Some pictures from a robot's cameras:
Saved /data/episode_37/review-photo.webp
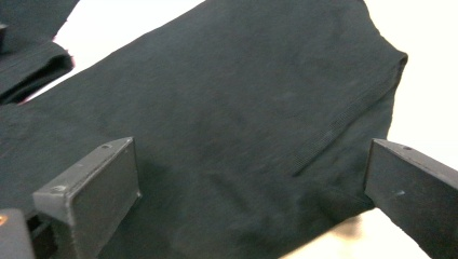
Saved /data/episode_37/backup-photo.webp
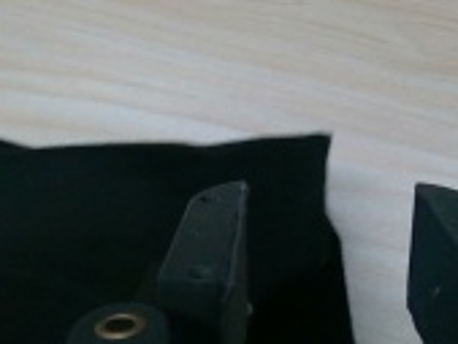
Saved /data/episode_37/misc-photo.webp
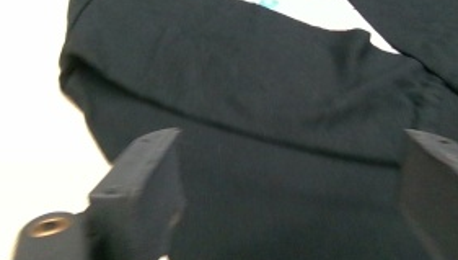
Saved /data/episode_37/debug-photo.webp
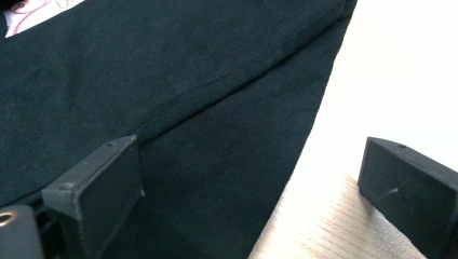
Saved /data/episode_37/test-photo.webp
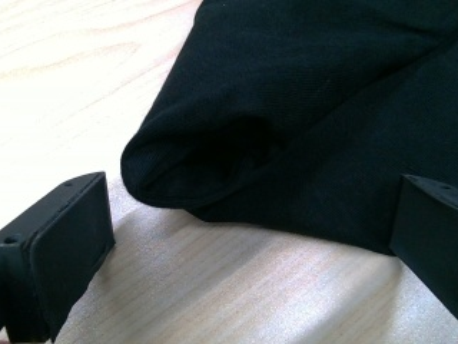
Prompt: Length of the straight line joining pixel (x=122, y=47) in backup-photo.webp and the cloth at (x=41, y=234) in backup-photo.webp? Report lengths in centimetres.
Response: About 8.9 cm.

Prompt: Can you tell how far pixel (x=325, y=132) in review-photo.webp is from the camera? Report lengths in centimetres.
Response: About 11.0 cm.

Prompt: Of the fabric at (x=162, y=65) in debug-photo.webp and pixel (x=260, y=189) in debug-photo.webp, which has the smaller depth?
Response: Pixel (x=260, y=189) in debug-photo.webp, I think.

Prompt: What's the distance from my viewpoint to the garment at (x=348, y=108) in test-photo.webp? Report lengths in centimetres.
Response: It's roughly 11.1 cm from the lens.

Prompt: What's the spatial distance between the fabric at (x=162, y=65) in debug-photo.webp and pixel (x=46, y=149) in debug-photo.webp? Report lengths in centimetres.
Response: Close to 6.6 cm.

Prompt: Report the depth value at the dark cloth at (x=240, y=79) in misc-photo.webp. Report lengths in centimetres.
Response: It's roughly 22.6 cm from the lens.

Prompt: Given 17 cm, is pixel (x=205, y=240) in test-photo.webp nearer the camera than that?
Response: yes

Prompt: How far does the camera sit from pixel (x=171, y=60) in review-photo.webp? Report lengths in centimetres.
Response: Looks like 14.0 cm.

